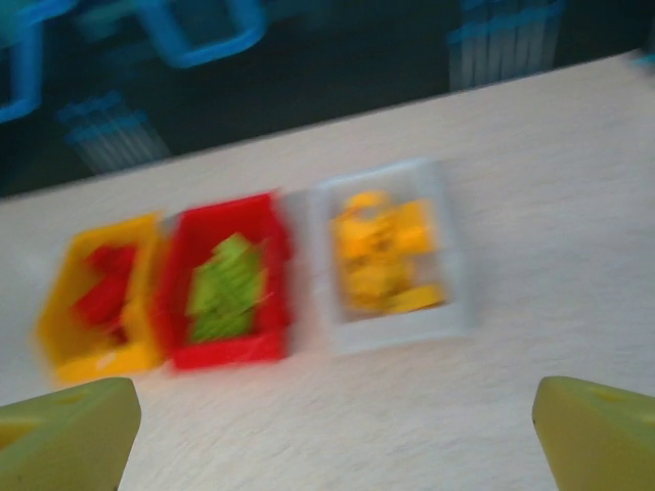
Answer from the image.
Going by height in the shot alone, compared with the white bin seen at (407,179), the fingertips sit lower.
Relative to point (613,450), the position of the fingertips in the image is higher.
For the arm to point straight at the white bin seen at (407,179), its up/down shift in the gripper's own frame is 0.050 m down.
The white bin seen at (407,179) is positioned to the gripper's right.
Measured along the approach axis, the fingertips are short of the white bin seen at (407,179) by 0.348 m.
